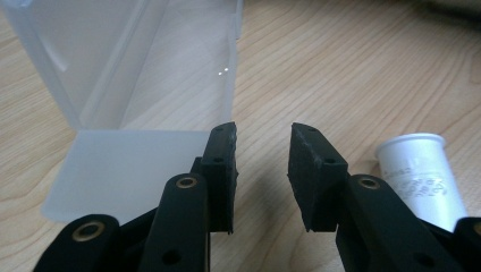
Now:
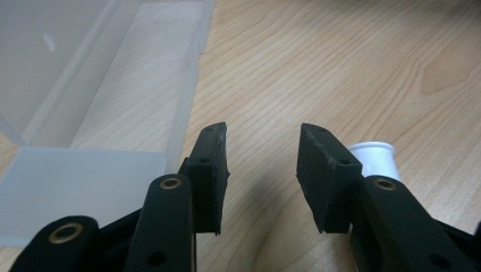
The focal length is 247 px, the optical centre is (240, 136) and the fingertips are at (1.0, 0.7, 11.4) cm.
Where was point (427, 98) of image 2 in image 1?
[476, 88]
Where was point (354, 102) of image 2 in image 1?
[393, 93]
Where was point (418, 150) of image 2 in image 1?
[467, 143]
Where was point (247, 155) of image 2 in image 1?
[281, 147]
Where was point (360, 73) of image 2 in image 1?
[399, 62]
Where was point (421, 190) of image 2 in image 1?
[472, 187]
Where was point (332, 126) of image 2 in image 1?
[370, 118]
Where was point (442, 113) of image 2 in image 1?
out of view
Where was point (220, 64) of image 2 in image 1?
[250, 54]
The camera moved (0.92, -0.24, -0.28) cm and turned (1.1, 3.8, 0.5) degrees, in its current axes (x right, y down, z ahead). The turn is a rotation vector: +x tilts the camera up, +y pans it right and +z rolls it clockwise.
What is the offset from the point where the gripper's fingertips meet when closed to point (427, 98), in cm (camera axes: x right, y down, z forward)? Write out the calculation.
Same point in image 1: (476, 88)
Lens distortion: small
With the camera's turn undone = (476, 88) rotated by (-1.1, -3.8, -0.5) degrees = (445, 94)
Parallax in x = 445 − 427 = 18 px
Pixels from centre = 445 − 240 = 205 px
Depth = (focal length × move right − pixels from centre × move ahead) ÷ parallax = (247 × 0.92 − 205 × (-0.28)) ÷ 18 = (227.24 − (-57.4)) ÷ 18 = 284.64 ÷ 18 = 15.8 cm
Right of the camera ≈ 12.1 cm
Down from the camera ≈ -2.5 cm
From the fingertips = (right, down, depth) − fingertips = (12.1, -2.5, 15.8) − (1.0, 0.7, 11.4) = (11.1, -3.2, 4.4) cm
Between the fingers? no
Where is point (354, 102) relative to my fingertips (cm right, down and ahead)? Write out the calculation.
Same point in image 1: (393, 93)
Lens distortion: small, but the parallax is too slight for a reliable depth
Depth by eye ≈ 15.2 cm
Right of the camera = (x − centre x) × depth ÷ focal length = (354 − 240) × 15.2 ÷ 247 = 7.0 cm
Down from the camera = (y − centre y) × depth ÷ focal length = (102 − 136) × 15.2 ÷ 247 = -2.1 cm
From the fingertips = (right, down, depth) − fingertips = (7.0, -2.1, 15.2) − (1.0, 0.7, 11.4) = (6.0, -2.8, 3.8) cm
Between the fingers? no
